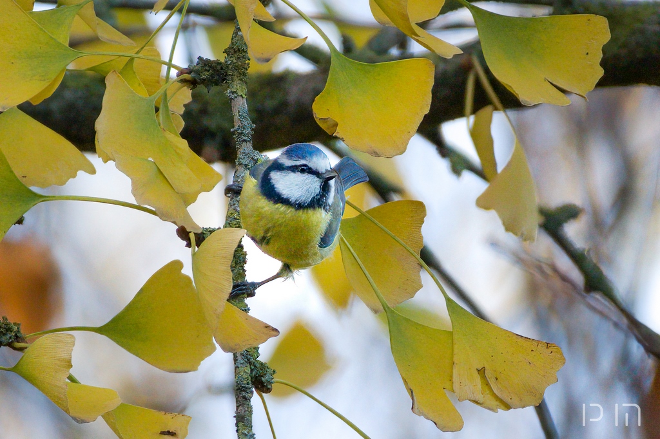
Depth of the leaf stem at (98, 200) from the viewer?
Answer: 29.7 centimetres
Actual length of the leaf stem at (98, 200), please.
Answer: 3.8 centimetres
